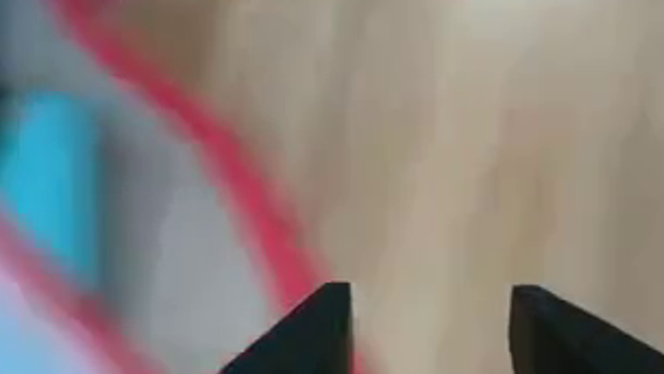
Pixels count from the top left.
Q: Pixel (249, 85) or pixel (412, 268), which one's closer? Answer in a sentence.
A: It's pixel (412, 268).
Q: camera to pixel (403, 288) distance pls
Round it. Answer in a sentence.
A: I'd say 23 cm.
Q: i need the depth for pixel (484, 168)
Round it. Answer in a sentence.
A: The depth is 24 cm.
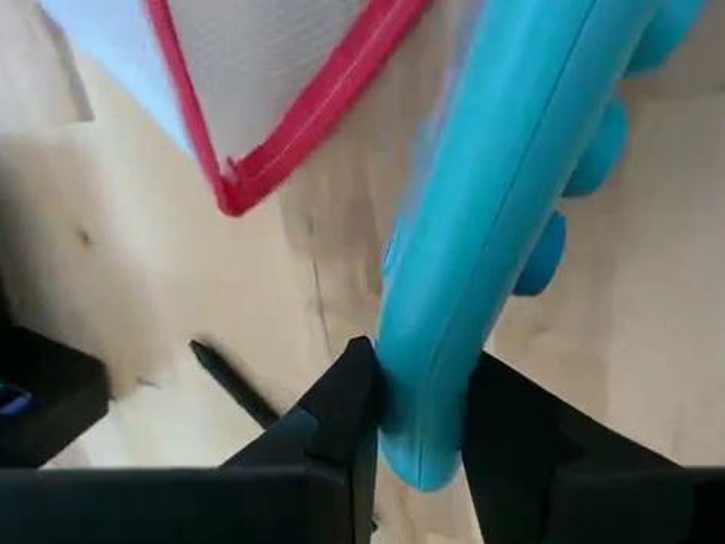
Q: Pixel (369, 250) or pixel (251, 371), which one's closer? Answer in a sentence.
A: It's pixel (369, 250).
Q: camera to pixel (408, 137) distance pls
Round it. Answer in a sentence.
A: I'd say 18 cm.
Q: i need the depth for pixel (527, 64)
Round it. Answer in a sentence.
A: The depth is 6 cm.
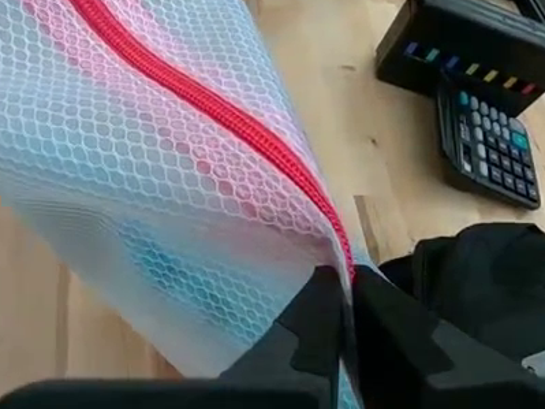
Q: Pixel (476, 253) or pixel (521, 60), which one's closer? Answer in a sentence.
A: It's pixel (476, 253).
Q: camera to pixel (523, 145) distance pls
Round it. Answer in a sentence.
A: I'd say 45 cm.
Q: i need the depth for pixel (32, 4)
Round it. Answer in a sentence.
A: The depth is 14 cm.
